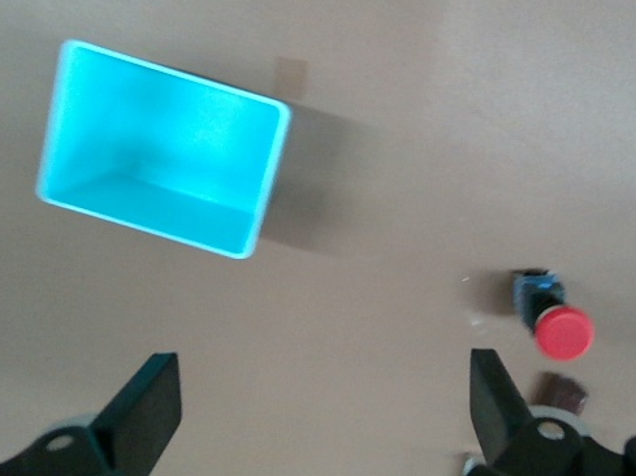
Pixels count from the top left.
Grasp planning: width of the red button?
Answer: 37 mm.
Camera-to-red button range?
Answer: 330 mm.
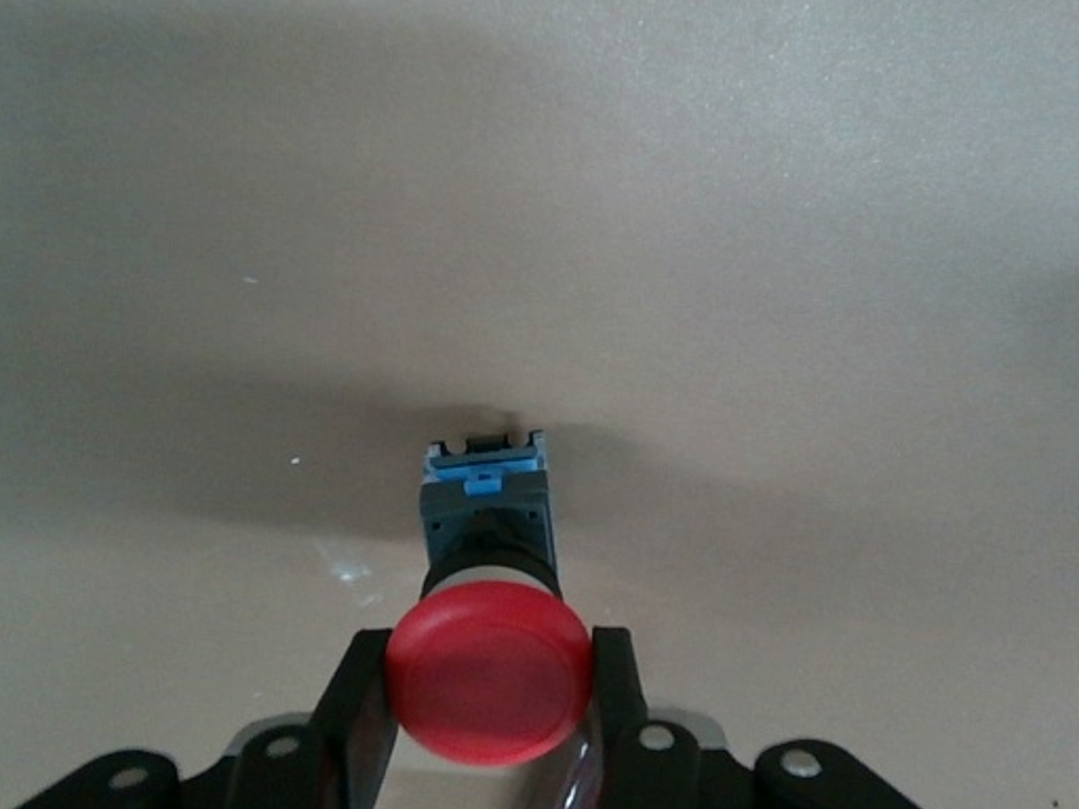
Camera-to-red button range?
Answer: 142 mm.
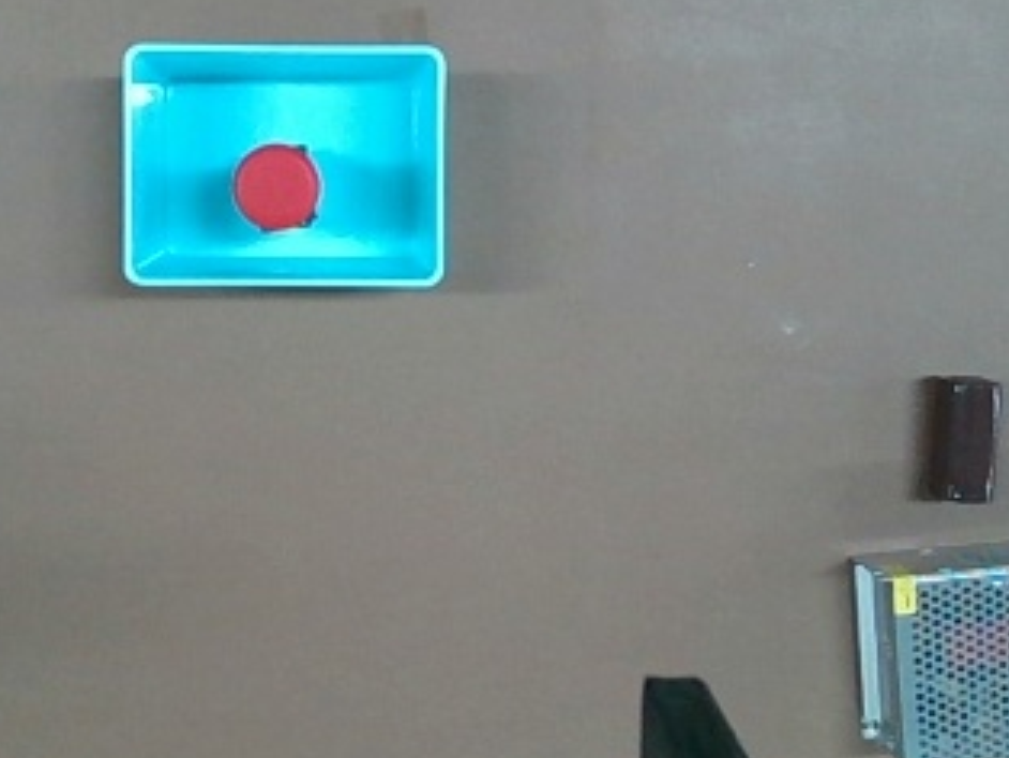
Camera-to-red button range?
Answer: 551 mm.
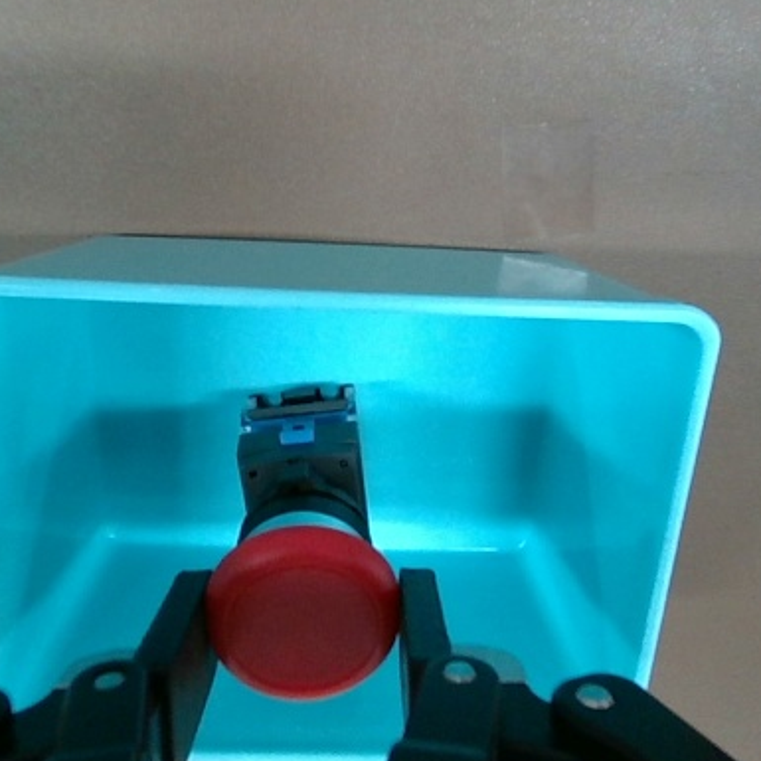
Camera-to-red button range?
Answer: 142 mm.
